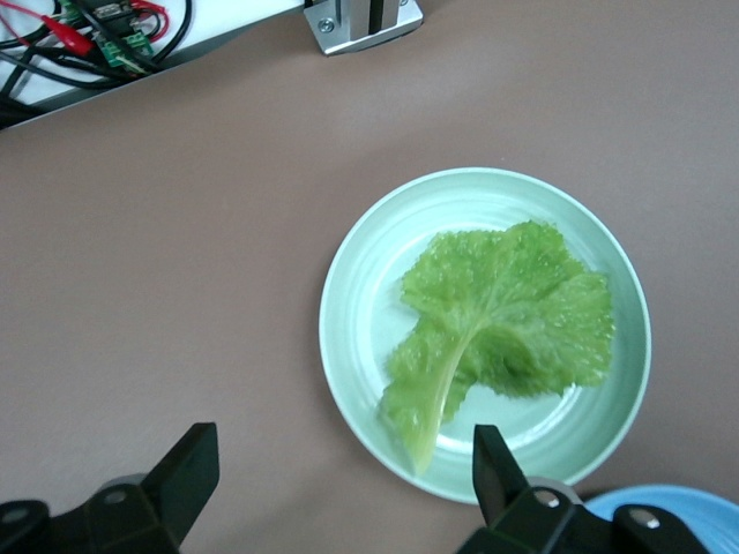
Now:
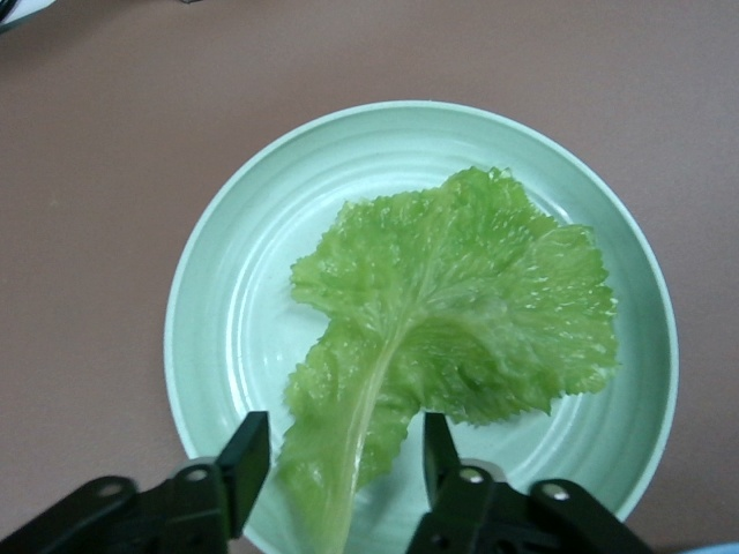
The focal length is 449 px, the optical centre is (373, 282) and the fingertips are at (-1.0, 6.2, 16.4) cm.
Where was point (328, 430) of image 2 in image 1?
[420, 390]
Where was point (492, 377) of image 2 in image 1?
[526, 368]
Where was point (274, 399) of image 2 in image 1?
[378, 365]
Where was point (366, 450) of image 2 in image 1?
[442, 405]
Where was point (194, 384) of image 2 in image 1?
[333, 351]
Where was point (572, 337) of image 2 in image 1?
[582, 349]
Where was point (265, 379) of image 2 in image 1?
[373, 350]
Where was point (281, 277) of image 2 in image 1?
[387, 282]
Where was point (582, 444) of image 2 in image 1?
[578, 418]
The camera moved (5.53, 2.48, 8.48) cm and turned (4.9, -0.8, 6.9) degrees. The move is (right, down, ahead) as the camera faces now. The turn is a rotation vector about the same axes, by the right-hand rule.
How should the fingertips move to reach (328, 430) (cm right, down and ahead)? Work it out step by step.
In image 1: (420, 390)
Lens distortion: small
With the camera's turn undone = (420, 390) rotated by (-4.9, 0.8, -6.9) degrees = (443, 425)
Disparity in x = 443 - 328 = 115 px
Pixels from centre = 443 - 373 = 70 px
Depth = (focal length · move right - pixels from centre · move ahead) / disparity = (449 · 5.53 - 70 · 8.48) / 115 = (2482.97 - 593.6) / 115 = 1889.37 / 115 = 16.4 cm
Right of the camera = (x - centre x) · depth / focal length = (328 - 373) · 16.4 / 449 = -1.6 cm
Down from the camera = (y - centre y) · depth / focal length = (430 - 282) · 16.4 / 449 = 5.4 cm
From the fingertips = (right, down, depth) - fingertips = (-1.6, 5.4, 16.4) - (-1.0, 6.2, 16.4) = (-0.6, -0.8, 0.0) cm
Is that point where the fingertips would close? yes
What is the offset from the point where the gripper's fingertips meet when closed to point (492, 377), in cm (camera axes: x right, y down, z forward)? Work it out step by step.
In image 1: (526, 368)
Lens distortion: small
With the camera's turn undone = (526, 368) rotated by (-4.9, 0.8, -6.9) degrees = (548, 389)
Disparity in x = 548 - 492 = 56 px
Pixels from centre = 548 - 373 = 175 px
Depth = (focal length · move right - pixels from centre · move ahead) / disparity = (449 · 5.53 - 175 · 8.48) / 56 = (2482.97 - 1484) / 56 = 998.97 / 56 = 17.8 cm
Right of the camera = (x - centre x) · depth / focal length = (492 - 373) · 17.8 / 449 = 4.7 cm
Down from the camera = (y - centre y) · depth / focal length = (377 - 282) · 17.8 / 449 = 3.8 cm
From the fingertips = (right, down, depth) - fingertips = (4.7, 3.8, 17.8) - (-1.0, 6.2, 16.4) = (5.7, -2.4, 1.4) cm
Is that point where the fingertips would close? no
